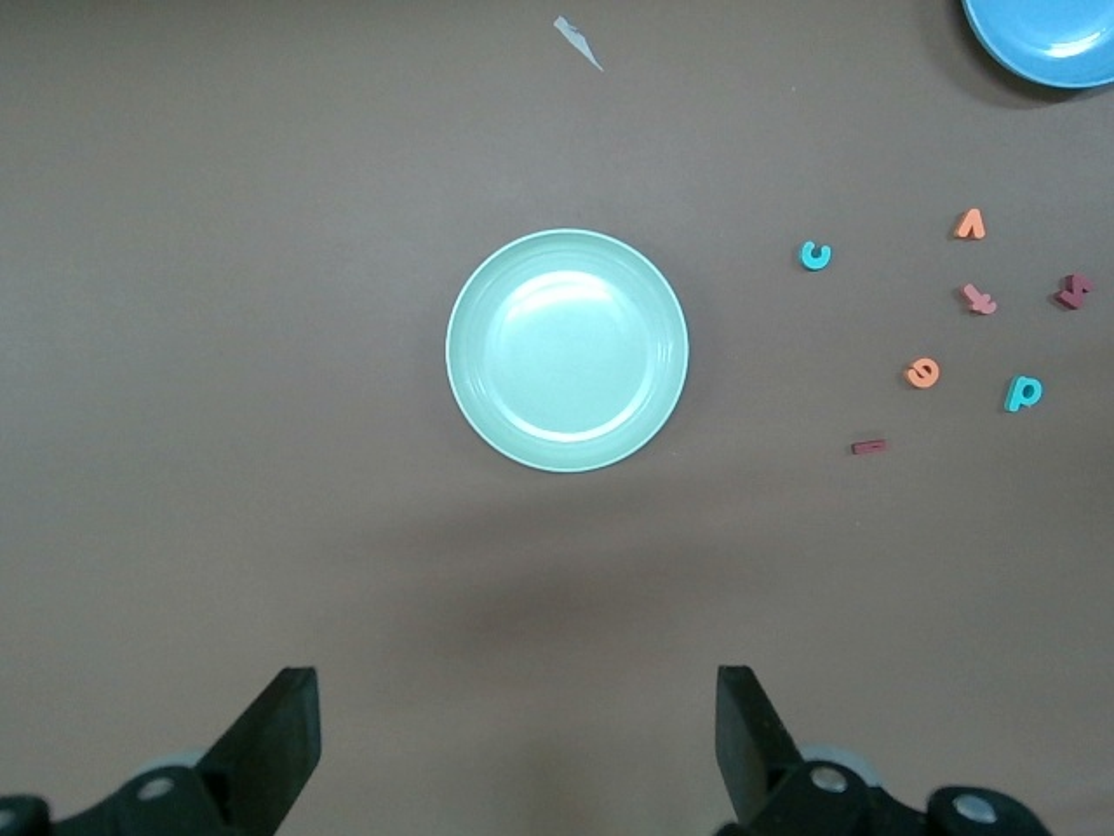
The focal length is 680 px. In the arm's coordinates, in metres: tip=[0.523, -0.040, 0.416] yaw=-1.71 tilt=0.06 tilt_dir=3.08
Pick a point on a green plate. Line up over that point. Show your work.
Green plate: pixel (566, 343)
Spot straight below the gripper: (548, 425)
Error right in the picture ≈ 0.018 m
Error up in the picture ≈ 0.068 m
Picture right, in the arm's axes = (cos(yaw), sin(yaw)) = (cos(-1.71), sin(-1.71)) = (-0.139, -0.990)
Picture up, in the arm's axes = (-sin(yaw), cos(yaw)) = (0.990, -0.139)
Move = error right * picture right + error up * picture up = 0.018 * (-0.139, -0.990) + 0.068 * (0.990, -0.139) = (0.065, -0.027) m
Target = tip + move = (0.523, -0.040) + (0.065, -0.027) = (0.588, -0.067) m
Distance to move = sqrt(0.065^2 + (-0.027)^2) = 0.070 m
Lined up before moving (within 0.02 m)? 0.070 >= 0.02, so no
